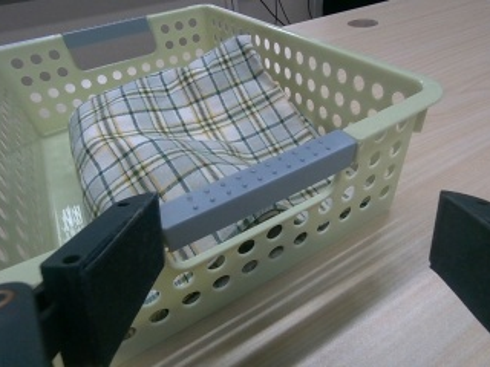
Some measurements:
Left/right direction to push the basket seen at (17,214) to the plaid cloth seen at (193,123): right.
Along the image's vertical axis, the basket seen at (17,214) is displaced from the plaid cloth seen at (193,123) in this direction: down.
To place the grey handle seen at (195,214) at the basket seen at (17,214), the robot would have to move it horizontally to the left in the image.
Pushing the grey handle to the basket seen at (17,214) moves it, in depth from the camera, farther
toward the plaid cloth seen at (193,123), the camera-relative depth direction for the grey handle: farther
